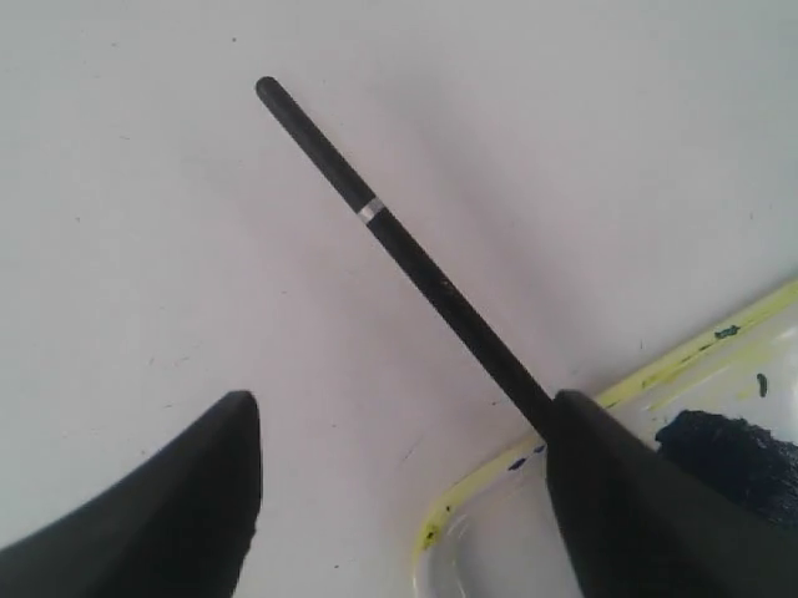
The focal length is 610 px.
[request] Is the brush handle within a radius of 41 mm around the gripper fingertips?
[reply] no
